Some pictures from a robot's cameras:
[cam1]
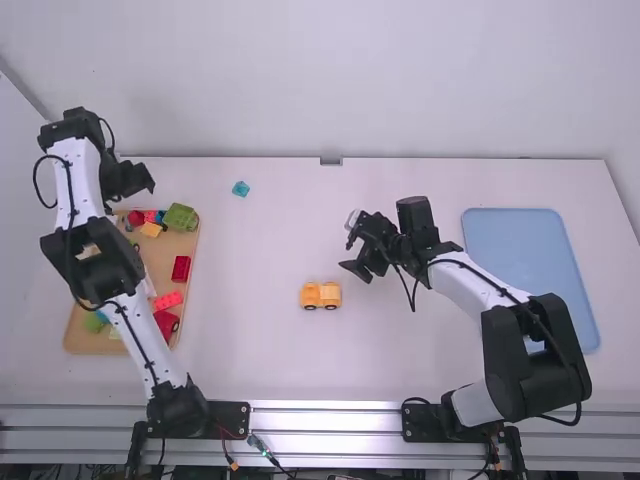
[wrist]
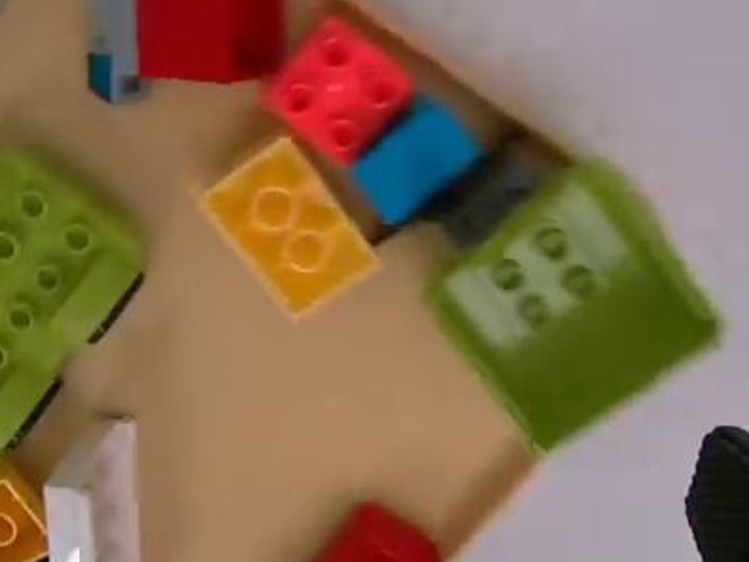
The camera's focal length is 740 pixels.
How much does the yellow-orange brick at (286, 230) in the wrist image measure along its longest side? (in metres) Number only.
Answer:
0.050
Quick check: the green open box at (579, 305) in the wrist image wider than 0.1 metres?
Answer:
No.
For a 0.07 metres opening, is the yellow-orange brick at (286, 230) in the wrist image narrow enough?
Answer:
Yes.
